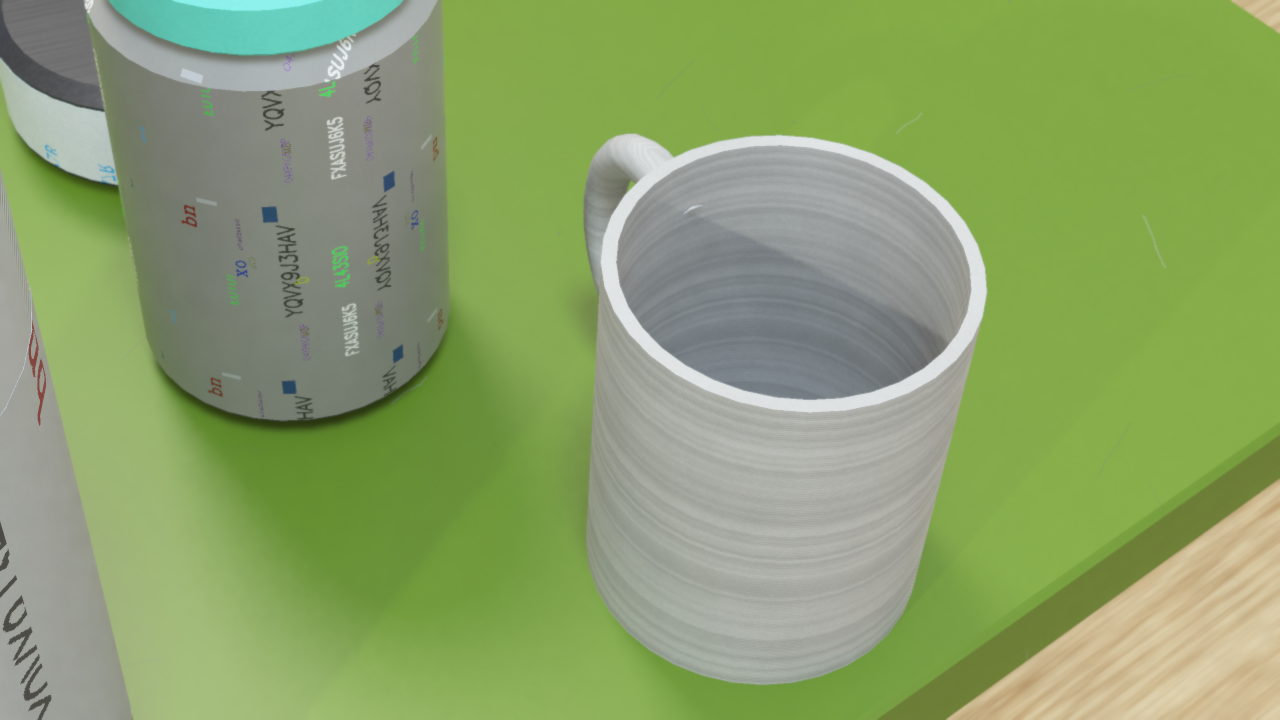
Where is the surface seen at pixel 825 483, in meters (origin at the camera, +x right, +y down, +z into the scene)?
(0.036, 0.024, 0.405)

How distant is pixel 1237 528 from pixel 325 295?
120.7 centimetres

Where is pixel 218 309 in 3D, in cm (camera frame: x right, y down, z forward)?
(-9.5, -1.1, 46.6)

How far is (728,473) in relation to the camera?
1.327 ft

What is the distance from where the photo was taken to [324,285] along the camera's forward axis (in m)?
0.461

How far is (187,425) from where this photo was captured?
1.631 feet

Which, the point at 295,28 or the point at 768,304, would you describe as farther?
the point at 768,304

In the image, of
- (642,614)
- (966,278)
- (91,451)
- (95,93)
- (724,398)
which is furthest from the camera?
(95,93)

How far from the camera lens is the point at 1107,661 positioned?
1.459 meters

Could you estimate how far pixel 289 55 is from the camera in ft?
1.368

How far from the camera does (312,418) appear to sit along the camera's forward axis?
0.493 meters

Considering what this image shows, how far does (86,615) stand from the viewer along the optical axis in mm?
349

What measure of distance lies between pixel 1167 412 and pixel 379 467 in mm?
195

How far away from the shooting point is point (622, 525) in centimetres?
44.1

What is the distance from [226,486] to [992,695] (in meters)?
1.029

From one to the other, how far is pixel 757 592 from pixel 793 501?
0.103ft

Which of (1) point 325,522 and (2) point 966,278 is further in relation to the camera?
(1) point 325,522

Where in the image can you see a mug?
(750,481)
